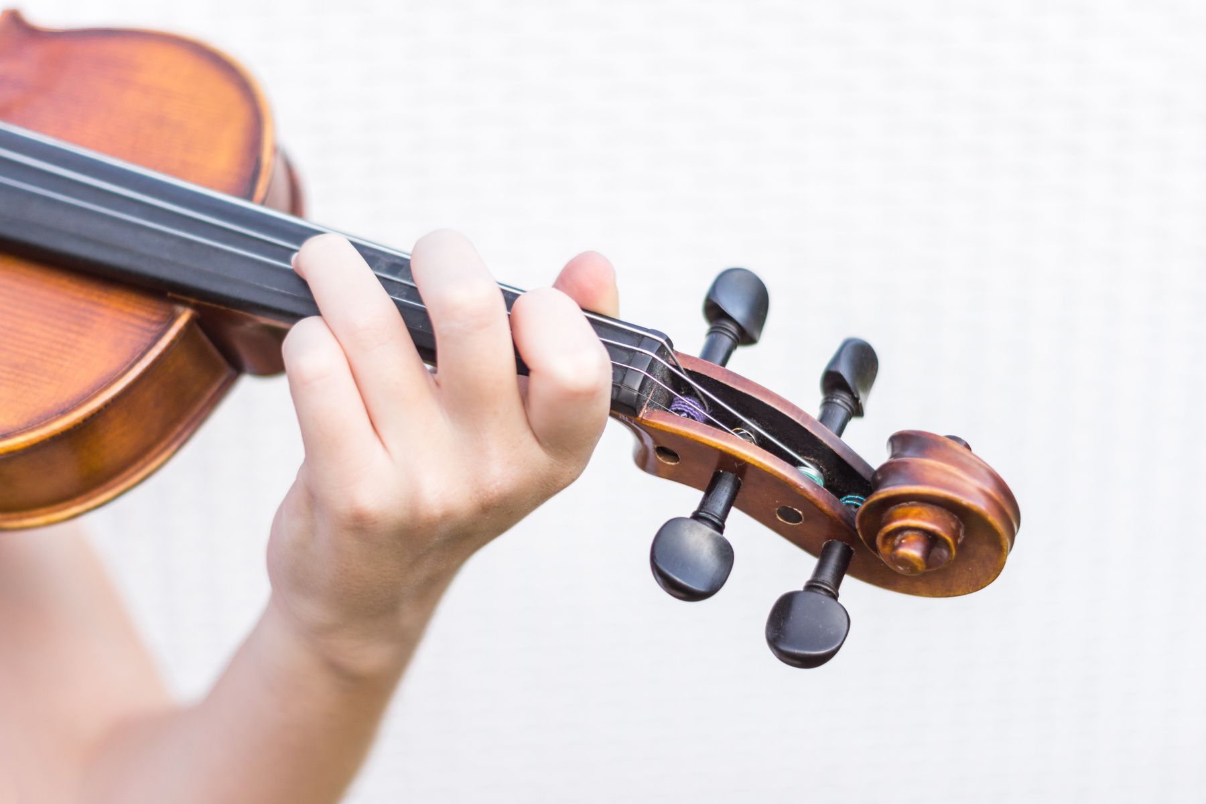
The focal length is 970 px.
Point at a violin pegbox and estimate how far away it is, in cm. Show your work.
Pixel: (812, 485)
Opposite edges: (652, 390), (989, 582)
Span in the image = sqrt((989 - 652)**2 + (582 - 390)**2) = 388 px
True span ~ 10.2 cm
Distance = focal length * true span / span in the image = 970 * 10.2 / 388 = 25.5 cm
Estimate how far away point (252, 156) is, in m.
0.34
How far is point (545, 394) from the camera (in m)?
0.23
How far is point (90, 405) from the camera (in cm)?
28.2
